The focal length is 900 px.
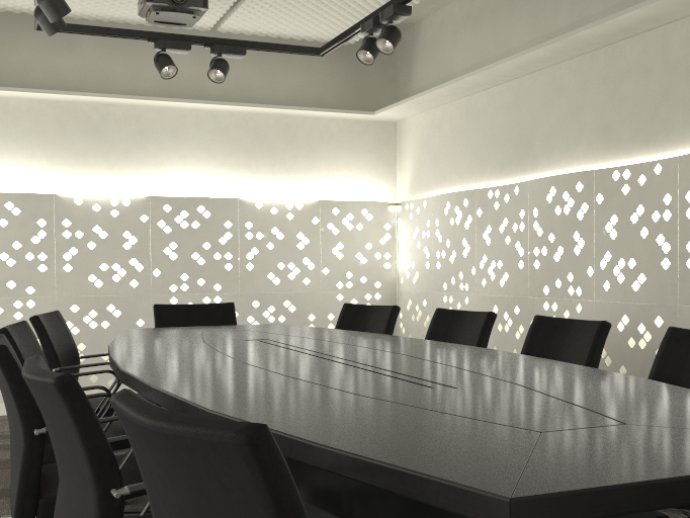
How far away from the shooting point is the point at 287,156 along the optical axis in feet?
21.3

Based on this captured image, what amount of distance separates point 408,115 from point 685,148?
9.34 ft

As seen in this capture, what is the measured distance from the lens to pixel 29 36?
5892 mm

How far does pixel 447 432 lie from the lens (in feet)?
4.95

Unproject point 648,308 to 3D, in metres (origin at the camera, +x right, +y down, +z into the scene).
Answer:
(1.38, 0.22, 4.02)

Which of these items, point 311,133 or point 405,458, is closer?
point 405,458

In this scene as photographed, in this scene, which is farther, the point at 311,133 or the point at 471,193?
the point at 311,133

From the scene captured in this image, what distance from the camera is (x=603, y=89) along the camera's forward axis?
176 inches

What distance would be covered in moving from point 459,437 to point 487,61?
14.5ft

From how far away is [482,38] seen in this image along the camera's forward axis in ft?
18.4

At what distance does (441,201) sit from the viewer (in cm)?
594

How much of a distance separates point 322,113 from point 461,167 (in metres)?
1.17

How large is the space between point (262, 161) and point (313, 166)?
378 millimetres

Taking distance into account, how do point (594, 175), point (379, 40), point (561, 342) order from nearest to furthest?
point (561, 342)
point (379, 40)
point (594, 175)

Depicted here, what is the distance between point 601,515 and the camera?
1121 mm

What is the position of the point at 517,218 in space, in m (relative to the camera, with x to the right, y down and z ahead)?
(0.99, -0.23, 5.10)

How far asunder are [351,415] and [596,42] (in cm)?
325

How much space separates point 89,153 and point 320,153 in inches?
63.2

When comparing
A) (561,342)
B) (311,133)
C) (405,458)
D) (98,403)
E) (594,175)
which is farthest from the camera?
(311,133)

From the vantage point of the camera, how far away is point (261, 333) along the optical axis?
383cm

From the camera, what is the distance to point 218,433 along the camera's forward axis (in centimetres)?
108

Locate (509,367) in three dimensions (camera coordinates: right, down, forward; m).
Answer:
(0.45, 0.30, 2.45)

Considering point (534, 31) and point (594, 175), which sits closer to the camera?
point (594, 175)
